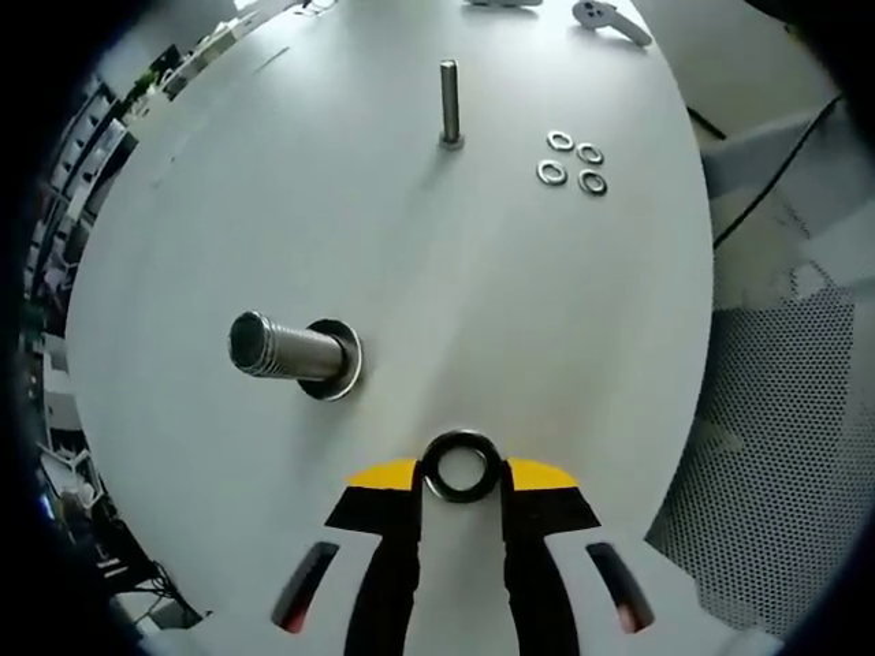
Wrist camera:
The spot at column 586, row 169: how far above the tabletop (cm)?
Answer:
It's 0.0 centimetres up.
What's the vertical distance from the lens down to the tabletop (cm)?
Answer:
It's 13.1 centimetres up.
